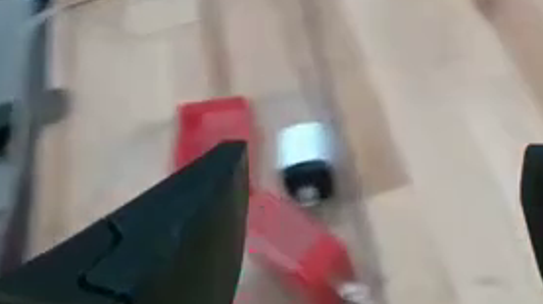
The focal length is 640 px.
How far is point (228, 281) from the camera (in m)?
0.091
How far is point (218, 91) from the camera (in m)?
0.443
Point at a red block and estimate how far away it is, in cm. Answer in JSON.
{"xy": [295, 246], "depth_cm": 29.5}
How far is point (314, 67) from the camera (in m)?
0.439
